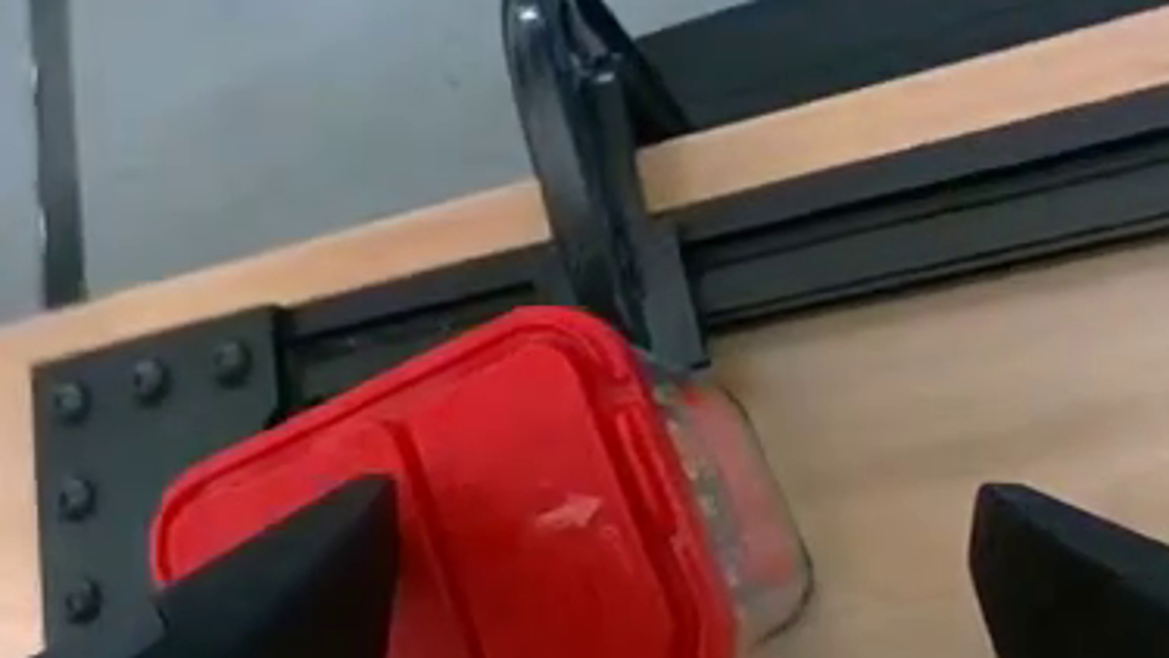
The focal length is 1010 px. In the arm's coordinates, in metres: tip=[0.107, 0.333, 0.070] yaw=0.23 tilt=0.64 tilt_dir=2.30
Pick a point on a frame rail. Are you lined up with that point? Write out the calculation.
Frame rail: pixel (1061, 219)
Going straight down, the gripper lands at: (664, 529)
Error right in the image ≈ 0.049 m
Error up in the image ≈ 0.048 m
Image right, in the arm's axes = (cos(yaw), sin(yaw)) = (cos(0.23), sin(0.23)) = (0.974, 0.228)
Image up, in the arm's axes = (-sin(yaw), cos(yaw)) = (-0.228, 0.974)
Move = error right · image right + error up · image up = 0.049 · (0.974, 0.228) + 0.048 · (-0.228, 0.974) = (0.037, 0.058) m
New position = tip + move = (0.107, 0.333) + (0.037, 0.058) = (0.144, 0.391) m
Length of the move = √(0.037² + 0.058²) = 0.069 m
Lined up (within 0.02 m)? 0.069 ≥ 0.02, so no
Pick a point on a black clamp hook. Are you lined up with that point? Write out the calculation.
Black clamp hook: pixel (578, 157)
Going straight down, the gripper lands at: (664, 529)
Error right in the image ≈ -0.023 m
Error up in the image ≈ 0.061 m
Image right, in the arm's axes = (cos(yaw), sin(yaw)) = (cos(0.23), sin(0.23)) = (0.974, 0.228)
Image up, in the arm's axes = (-sin(yaw), cos(yaw)) = (-0.228, 0.974)
Move = error right · image right + error up · image up = -0.023 · (0.974, 0.228) + 0.061 · (-0.228, 0.974) = (-0.036, 0.054) m
New position = tip + move = (0.107, 0.333) + (-0.036, 0.054) = (0.071, 0.387) m
Length of the move = √((-0.036)² + 0.054²) = 0.065 m
Lined up (within 0.02 m)? 0.065 ≥ 0.02, so no
